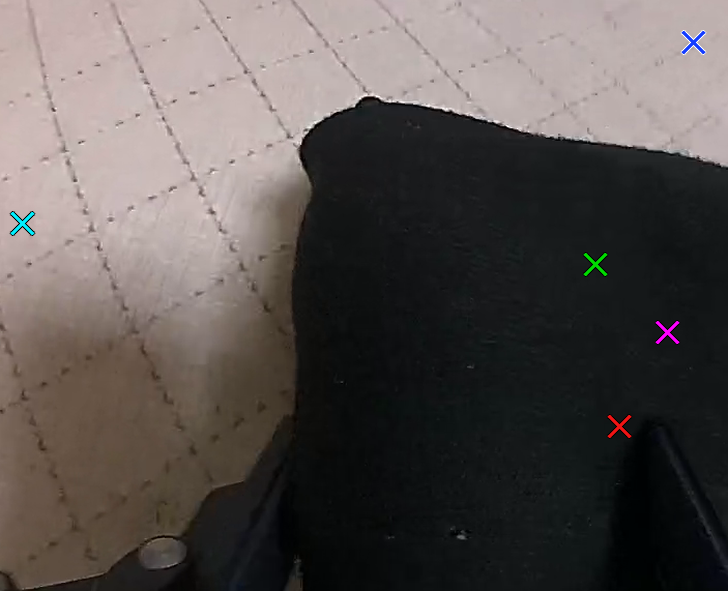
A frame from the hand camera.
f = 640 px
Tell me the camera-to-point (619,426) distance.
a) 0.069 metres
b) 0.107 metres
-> b)
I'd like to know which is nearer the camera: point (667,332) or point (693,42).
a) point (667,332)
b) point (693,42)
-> a)
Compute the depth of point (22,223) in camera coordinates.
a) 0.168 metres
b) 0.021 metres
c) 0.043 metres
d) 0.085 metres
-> a)
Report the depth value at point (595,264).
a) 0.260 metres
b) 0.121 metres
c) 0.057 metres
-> b)
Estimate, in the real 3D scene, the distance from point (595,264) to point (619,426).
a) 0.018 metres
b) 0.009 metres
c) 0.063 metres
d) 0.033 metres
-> d)
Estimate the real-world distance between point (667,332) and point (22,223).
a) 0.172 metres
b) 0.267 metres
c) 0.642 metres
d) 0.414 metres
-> a)
